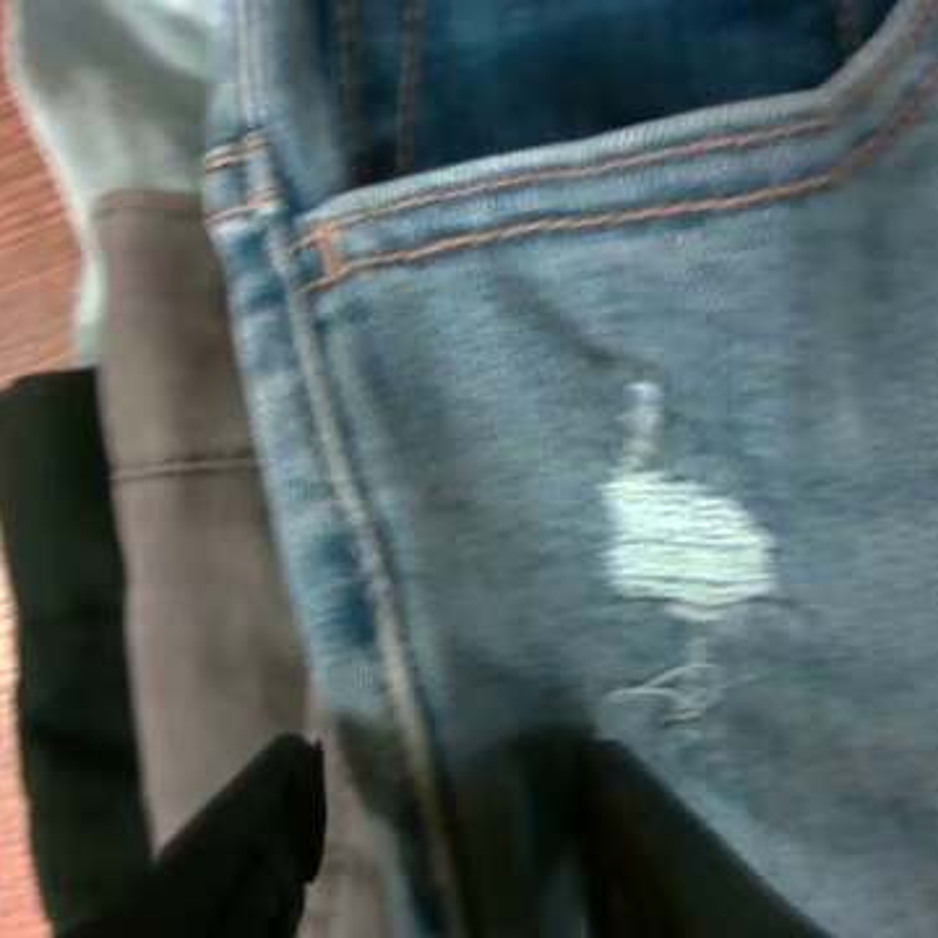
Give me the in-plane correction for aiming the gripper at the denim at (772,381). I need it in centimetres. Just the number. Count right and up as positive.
4.1, 3.6

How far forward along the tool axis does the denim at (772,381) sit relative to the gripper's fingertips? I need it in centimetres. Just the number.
3.0

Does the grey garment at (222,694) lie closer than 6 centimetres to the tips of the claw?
yes

